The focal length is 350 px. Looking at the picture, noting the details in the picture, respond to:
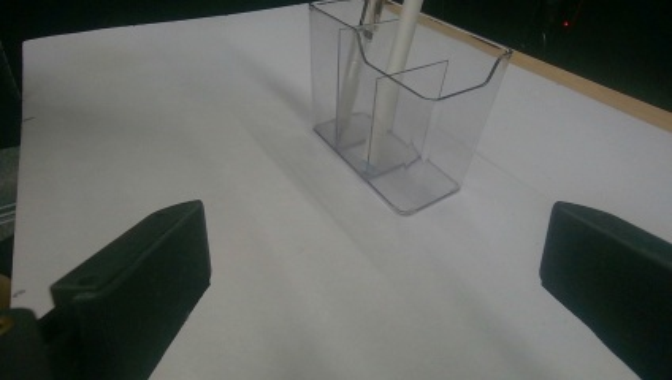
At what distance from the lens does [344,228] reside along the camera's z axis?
0.222 meters

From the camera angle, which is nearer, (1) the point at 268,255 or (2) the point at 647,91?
(1) the point at 268,255

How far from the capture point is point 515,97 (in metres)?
0.365

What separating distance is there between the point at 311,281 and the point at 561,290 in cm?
13.4

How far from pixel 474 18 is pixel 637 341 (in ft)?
5.466

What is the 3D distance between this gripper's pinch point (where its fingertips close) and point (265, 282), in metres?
0.102

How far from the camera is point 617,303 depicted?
67 mm

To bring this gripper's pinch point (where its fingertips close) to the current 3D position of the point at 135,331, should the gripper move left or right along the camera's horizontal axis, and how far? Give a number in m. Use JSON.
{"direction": "left", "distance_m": 0.042}

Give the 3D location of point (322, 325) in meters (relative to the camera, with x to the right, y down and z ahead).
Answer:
(-0.007, 0.069, 0.174)

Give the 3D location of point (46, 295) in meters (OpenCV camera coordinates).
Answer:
(-0.151, 0.055, 0.179)

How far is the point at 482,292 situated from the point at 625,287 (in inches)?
5.28

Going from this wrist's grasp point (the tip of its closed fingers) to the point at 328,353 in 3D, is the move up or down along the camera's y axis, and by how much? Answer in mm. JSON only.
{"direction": "down", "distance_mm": 72}

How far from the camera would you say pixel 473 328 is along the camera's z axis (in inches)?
6.92

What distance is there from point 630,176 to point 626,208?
4.5 cm

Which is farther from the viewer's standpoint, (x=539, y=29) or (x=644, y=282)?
(x=539, y=29)

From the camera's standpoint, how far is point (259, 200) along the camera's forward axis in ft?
0.780

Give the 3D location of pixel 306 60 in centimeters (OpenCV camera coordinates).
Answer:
(-3.5, -15.5, 41.4)

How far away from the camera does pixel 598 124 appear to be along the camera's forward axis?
0.329m

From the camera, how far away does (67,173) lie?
0.818 ft

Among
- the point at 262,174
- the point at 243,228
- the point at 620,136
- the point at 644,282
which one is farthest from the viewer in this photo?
the point at 620,136

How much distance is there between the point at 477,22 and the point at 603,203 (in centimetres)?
147.8

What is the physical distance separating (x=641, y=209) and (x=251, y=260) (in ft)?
0.899

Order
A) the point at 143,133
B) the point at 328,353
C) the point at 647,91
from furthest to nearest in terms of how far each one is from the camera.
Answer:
the point at 647,91 → the point at 143,133 → the point at 328,353

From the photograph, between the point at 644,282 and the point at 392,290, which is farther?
the point at 392,290

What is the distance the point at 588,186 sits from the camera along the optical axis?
26.3 centimetres

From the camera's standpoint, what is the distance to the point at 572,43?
5.677ft

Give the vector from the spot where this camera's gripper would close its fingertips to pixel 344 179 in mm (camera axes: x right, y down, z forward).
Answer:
(-2, -14, 146)
